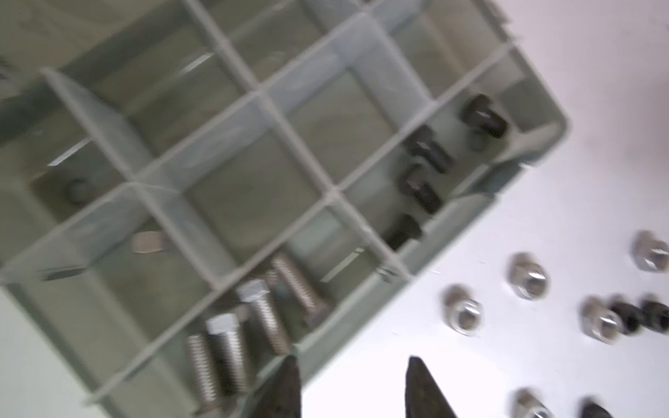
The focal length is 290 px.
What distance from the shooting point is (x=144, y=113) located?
0.653 feet

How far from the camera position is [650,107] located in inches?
9.22

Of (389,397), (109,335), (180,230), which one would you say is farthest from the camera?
(389,397)

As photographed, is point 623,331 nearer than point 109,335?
No

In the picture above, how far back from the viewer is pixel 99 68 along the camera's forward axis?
16.4 centimetres

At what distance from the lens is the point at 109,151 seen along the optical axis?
0.14 meters

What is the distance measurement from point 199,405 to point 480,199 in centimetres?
21.4

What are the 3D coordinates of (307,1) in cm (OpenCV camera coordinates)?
(-1.8, -13.7, 20.9)

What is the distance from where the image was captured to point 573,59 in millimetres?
230

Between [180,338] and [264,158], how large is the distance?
120mm

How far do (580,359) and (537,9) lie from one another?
26.6cm

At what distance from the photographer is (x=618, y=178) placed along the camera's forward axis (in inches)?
8.99

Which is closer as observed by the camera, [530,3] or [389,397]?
[389,397]

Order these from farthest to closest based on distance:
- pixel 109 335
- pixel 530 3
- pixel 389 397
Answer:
pixel 530 3
pixel 389 397
pixel 109 335

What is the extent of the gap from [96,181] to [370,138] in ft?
0.59

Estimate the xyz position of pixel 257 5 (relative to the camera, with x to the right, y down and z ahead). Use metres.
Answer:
(-0.052, -0.130, 0.203)

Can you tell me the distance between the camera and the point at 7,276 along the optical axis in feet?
0.46

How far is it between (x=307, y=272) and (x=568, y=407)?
22.3cm

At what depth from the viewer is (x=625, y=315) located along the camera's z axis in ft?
0.69

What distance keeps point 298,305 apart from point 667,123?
0.34 m

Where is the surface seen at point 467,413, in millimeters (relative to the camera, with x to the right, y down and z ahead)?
(97, 139, 208)

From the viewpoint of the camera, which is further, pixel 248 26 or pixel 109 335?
pixel 248 26

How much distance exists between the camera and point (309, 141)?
0.21m
